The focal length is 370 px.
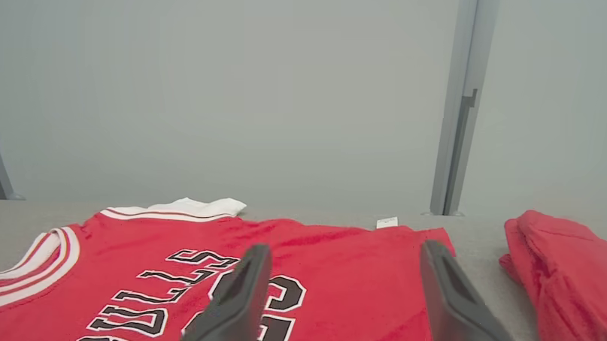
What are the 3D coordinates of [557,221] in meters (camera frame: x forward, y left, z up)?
(0.324, -0.238, -0.047)

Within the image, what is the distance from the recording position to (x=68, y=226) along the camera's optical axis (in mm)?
417

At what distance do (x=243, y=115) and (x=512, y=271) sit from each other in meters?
0.590

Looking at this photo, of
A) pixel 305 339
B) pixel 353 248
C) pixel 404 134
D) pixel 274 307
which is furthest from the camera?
pixel 404 134

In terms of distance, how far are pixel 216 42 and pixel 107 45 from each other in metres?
0.209

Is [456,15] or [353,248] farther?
[456,15]

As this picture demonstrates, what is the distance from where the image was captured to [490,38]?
0.679 m

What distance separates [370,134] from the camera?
764mm

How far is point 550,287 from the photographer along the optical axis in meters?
0.245

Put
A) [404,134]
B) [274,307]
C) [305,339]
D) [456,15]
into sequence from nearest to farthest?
[305,339]
[274,307]
[456,15]
[404,134]

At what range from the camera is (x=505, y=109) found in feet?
2.338

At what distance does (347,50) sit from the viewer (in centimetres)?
71.9

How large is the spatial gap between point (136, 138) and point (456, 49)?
66.3 centimetres

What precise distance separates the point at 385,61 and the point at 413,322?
1.818 feet

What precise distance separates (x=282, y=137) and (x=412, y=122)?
266 millimetres

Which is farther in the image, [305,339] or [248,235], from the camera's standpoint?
[248,235]

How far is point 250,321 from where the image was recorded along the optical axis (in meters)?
0.083

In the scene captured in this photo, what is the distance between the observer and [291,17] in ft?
2.344

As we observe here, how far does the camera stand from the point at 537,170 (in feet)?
2.431

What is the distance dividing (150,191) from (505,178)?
2.551 feet

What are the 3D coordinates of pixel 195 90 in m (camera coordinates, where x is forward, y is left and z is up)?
(0.780, 0.211, 0.154)

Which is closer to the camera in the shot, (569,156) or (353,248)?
(353,248)

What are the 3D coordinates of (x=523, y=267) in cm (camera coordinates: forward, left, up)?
(29.0, -18.6, -8.1)
